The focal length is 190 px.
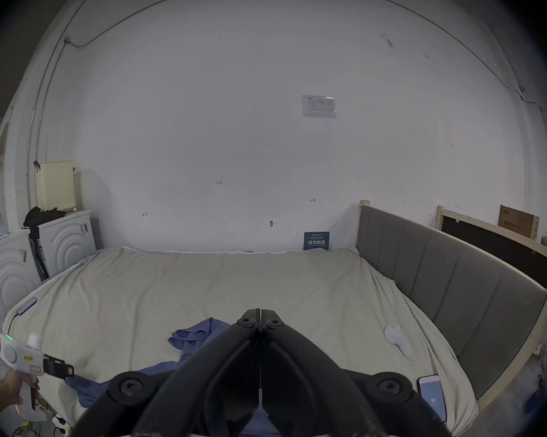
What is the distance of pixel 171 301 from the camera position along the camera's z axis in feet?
2.041

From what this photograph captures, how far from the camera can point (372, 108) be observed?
110.1cm

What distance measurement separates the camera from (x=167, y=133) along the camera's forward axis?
3.667 ft

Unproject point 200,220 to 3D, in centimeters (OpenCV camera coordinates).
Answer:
(-50.8, 1.0, 124.3)

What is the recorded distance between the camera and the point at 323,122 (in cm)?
113.0

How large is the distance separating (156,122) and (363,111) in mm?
1497

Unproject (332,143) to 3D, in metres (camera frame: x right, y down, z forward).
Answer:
(0.395, -0.500, 1.158)

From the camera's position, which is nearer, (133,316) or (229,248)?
(133,316)

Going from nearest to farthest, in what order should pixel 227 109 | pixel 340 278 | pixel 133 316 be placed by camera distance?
pixel 133 316 → pixel 340 278 → pixel 227 109

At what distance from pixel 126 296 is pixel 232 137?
1.095 meters

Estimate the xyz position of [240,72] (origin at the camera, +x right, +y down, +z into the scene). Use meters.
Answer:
(-0.209, -1.028, 1.045)

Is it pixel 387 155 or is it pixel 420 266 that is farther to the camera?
pixel 387 155

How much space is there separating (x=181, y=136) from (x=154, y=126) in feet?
0.893

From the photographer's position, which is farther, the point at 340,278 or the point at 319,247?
the point at 319,247

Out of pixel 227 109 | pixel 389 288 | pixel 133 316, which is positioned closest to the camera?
pixel 133 316

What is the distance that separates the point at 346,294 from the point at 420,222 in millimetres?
1135

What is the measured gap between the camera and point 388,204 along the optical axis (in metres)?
1.233

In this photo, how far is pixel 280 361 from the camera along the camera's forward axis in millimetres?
67

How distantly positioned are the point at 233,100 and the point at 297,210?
87.2 centimetres

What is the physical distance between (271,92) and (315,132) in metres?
0.402

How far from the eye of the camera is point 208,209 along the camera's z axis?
123.0 centimetres

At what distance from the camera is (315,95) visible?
1.090 meters

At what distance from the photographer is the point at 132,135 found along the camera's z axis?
1.105 m
